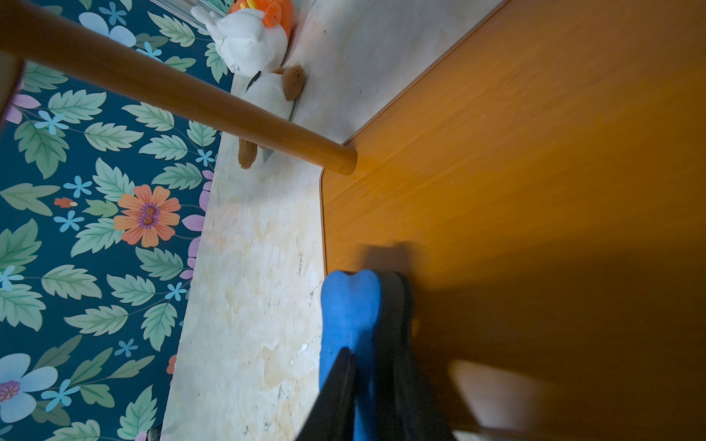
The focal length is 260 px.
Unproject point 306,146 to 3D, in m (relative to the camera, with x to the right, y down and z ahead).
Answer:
(-0.023, -0.036, 0.133)

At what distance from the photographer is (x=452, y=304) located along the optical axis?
94 mm

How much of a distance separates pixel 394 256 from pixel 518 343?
0.184 ft

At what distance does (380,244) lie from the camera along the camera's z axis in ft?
0.416

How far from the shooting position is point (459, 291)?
9.2 cm

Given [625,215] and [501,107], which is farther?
[501,107]

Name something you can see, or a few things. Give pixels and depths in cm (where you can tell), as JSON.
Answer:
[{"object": "shelf post", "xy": [188, 98], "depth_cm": 10.0}, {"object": "blue whiteboard eraser", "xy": [349, 304]}]

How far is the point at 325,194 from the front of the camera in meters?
0.171

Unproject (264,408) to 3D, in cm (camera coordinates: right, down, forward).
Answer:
(-6.6, 13.3, 20.2)

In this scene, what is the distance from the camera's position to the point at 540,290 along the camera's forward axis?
7.4cm

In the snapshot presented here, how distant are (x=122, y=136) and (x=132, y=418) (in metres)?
0.470

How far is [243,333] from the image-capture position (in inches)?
10.15

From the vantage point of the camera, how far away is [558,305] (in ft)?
0.231

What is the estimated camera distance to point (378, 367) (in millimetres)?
83

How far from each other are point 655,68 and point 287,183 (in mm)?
227

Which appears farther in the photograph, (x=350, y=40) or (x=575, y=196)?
(x=350, y=40)

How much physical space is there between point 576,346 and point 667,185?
0.044 m

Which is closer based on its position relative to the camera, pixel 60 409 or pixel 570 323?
pixel 570 323
